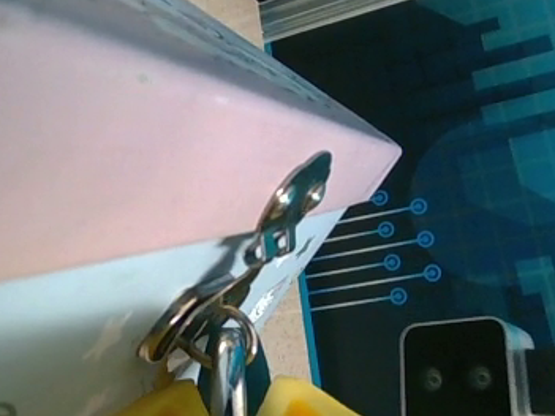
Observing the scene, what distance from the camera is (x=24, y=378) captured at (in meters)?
0.060

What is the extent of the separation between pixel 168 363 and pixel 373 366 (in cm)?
60.2

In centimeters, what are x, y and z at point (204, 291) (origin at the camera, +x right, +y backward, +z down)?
(-1.0, -8.5, 1.2)

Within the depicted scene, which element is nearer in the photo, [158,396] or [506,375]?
[158,396]

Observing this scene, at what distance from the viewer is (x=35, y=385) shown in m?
0.062

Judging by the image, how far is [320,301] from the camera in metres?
0.694

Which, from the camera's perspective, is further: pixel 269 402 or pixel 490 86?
pixel 490 86

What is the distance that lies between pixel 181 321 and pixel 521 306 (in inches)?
23.97

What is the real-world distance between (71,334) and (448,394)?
191 millimetres

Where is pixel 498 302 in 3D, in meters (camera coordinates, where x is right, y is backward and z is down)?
(0.220, -0.637, 0.095)

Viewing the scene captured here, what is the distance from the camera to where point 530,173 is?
657 mm

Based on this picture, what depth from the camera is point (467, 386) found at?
224mm

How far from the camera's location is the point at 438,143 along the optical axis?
0.694 meters

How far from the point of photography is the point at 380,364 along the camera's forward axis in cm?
65.9

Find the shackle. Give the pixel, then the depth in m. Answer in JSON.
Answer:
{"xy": [230, 377], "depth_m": 0.078}

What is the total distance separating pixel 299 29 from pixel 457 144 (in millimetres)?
238

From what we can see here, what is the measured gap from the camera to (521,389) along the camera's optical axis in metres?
0.216

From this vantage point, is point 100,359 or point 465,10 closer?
point 100,359
